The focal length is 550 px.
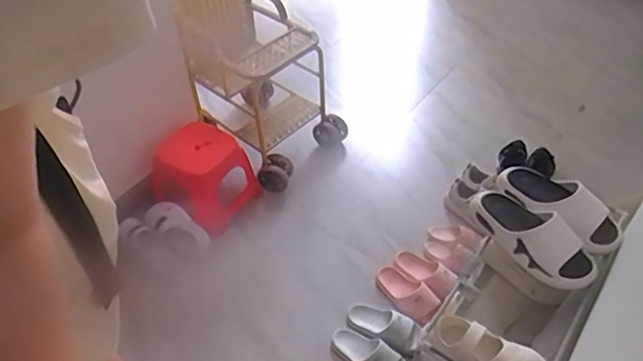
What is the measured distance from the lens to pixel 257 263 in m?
1.960

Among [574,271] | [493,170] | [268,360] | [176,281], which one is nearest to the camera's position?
[574,271]

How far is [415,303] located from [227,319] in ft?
1.981

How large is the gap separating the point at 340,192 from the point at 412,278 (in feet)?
1.739

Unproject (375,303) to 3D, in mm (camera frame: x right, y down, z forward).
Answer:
(174, 396, 1772)

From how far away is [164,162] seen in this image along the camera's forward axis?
2027mm

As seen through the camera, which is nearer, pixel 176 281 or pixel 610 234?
pixel 610 234

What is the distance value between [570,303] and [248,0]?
64.33 inches

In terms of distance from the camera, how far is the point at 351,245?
77.88 inches

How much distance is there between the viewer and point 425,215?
2.057m

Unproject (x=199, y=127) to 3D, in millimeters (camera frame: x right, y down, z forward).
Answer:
(-457, -199, 2071)

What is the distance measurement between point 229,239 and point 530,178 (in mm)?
1099

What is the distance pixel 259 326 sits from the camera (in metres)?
1.773

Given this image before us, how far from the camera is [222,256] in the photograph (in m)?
1.956

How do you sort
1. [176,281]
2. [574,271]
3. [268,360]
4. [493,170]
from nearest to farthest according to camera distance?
[574,271], [268,360], [176,281], [493,170]

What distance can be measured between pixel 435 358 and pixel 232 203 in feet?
3.878

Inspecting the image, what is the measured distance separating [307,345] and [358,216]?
0.565m

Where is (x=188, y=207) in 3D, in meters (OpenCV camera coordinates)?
(-0.485, 0.100, 2.010)

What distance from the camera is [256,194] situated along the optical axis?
83.93 inches

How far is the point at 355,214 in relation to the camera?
6.917 feet

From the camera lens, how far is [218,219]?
2.052 metres

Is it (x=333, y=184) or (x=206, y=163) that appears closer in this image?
(x=206, y=163)
